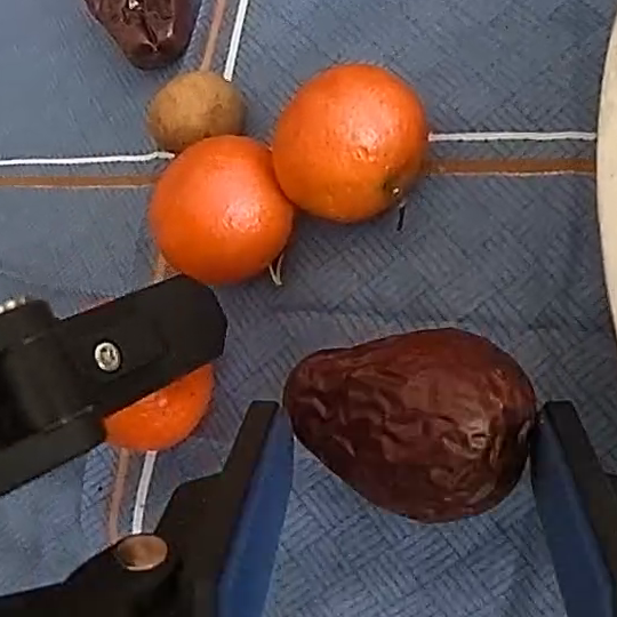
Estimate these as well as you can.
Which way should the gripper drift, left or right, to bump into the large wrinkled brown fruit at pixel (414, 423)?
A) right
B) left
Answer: A)
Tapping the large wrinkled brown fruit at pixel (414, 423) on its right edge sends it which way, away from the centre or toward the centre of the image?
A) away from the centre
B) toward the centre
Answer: B)
